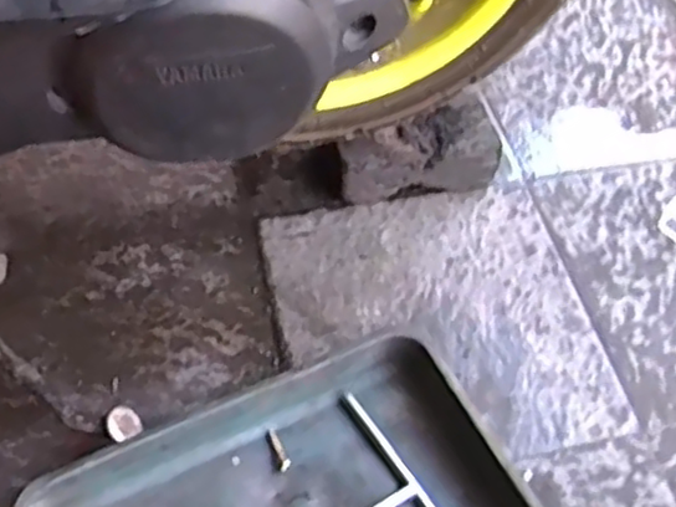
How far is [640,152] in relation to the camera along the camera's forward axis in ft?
2.954

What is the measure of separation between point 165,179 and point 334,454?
34.4cm

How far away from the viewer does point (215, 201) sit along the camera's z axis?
819 millimetres

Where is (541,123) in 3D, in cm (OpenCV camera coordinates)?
(23.0, -14.7, 91.6)

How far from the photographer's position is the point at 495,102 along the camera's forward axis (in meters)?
0.925

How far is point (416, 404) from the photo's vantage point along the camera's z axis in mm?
690

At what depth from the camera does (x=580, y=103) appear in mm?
938

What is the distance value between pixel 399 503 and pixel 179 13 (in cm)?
41.8

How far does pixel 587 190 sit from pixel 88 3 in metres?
0.622

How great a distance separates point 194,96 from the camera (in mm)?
424

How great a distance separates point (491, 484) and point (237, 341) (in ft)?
0.822

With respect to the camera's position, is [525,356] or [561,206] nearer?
[525,356]

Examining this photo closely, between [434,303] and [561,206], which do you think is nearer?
[434,303]

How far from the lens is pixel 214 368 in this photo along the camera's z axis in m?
0.710

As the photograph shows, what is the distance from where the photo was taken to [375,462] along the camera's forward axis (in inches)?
25.77

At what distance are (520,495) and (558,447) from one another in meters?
0.072

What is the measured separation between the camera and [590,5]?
1.040 metres

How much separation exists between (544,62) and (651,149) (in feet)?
0.544

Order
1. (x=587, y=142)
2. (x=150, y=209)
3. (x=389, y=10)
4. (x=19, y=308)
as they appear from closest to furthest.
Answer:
(x=389, y=10)
(x=19, y=308)
(x=150, y=209)
(x=587, y=142)

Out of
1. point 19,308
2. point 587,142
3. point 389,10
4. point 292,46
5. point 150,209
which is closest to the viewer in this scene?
point 292,46

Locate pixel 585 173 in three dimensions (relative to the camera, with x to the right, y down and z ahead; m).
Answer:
(0.269, -0.087, 0.878)

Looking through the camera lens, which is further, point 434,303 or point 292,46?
point 434,303

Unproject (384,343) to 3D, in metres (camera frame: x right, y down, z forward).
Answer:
(0.040, 0.077, 0.686)
